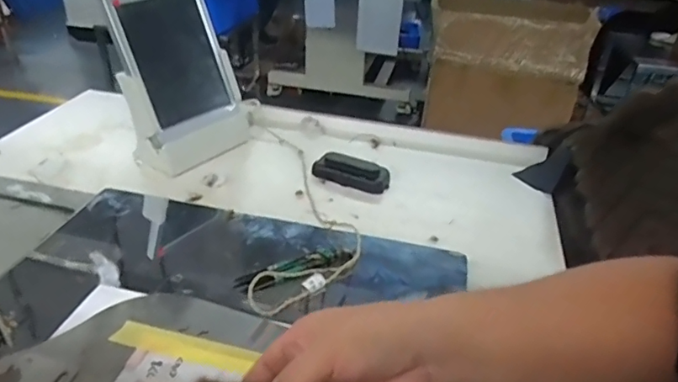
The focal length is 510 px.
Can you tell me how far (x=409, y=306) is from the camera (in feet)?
1.182

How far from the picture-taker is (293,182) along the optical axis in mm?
726

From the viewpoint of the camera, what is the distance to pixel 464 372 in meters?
0.355

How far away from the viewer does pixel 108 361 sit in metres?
0.441

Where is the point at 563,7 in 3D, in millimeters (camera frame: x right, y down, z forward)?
(992, -813, 2211)

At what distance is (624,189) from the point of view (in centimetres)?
60.5

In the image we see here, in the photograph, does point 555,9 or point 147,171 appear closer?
point 147,171

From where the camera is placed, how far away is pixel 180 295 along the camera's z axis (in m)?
0.507

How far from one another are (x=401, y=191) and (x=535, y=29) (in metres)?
1.627

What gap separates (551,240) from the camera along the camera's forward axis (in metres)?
0.659

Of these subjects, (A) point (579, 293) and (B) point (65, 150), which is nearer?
(A) point (579, 293)

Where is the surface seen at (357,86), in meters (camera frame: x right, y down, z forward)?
(0.100, -0.579, 2.810)

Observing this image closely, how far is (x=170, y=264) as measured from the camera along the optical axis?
54.1 centimetres

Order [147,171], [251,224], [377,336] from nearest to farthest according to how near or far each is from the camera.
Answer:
[377,336], [251,224], [147,171]

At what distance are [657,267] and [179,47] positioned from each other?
62.4 cm

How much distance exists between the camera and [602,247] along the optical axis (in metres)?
0.583

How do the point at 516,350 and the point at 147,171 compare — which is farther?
the point at 147,171

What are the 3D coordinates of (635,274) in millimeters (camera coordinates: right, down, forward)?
(229, 65, 392)

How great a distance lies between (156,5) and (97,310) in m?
0.400

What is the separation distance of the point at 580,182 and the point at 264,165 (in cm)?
43.3

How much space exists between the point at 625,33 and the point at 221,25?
1.824 meters

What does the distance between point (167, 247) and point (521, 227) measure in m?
0.436

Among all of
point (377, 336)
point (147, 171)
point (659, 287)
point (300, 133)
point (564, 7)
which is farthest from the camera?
point (564, 7)
